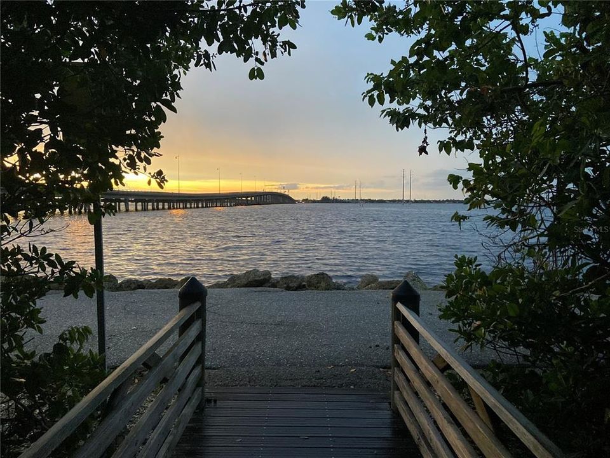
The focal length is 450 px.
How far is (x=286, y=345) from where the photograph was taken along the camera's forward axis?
6660 millimetres

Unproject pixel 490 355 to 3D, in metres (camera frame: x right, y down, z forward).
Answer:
(2.53, 1.72, 6.16)

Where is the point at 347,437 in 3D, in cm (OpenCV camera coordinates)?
(35, 174, 377)

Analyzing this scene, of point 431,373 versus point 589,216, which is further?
point 431,373

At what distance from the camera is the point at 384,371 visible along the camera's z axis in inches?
216

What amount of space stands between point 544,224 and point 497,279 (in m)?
0.60

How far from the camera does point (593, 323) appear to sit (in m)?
2.67

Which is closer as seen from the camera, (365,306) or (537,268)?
(537,268)

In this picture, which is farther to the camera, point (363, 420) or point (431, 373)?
point (363, 420)

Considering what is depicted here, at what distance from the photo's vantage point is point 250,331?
24.8 ft

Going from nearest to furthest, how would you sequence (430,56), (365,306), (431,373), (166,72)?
(166,72), (430,56), (431,373), (365,306)

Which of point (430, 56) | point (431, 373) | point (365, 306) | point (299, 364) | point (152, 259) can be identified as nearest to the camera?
point (430, 56)

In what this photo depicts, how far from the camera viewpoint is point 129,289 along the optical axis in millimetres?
13008

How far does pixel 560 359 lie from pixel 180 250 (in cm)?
3069

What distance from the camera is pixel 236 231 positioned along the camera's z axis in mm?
52094

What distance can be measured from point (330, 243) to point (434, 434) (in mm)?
34655

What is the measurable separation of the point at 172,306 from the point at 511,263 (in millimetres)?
7920

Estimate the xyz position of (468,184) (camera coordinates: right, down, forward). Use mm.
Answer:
(1094, -295, 3020)

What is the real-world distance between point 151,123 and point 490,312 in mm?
2276

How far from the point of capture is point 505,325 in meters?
2.84

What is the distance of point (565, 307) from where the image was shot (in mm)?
2799

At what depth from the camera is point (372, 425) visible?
13.0 feet

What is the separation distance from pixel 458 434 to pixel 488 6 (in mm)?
2314
